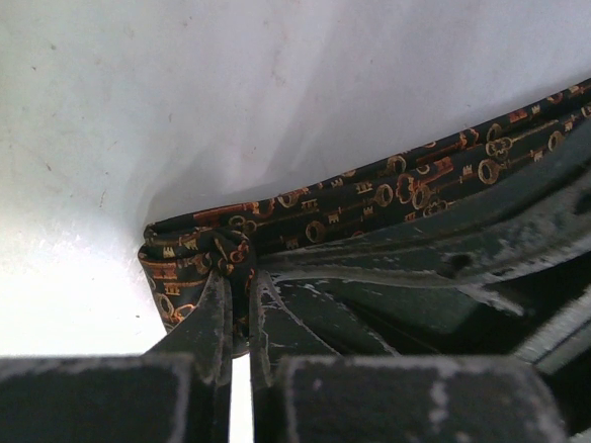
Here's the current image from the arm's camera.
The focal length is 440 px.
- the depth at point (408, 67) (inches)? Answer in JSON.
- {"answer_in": 6.7}
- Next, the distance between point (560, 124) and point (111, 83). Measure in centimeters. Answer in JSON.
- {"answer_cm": 18.5}
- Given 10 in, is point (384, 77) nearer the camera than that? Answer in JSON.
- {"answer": true}
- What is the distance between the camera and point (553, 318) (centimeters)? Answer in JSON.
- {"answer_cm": 10.3}
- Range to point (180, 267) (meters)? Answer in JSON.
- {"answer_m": 0.146}
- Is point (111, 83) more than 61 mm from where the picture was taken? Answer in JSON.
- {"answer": true}
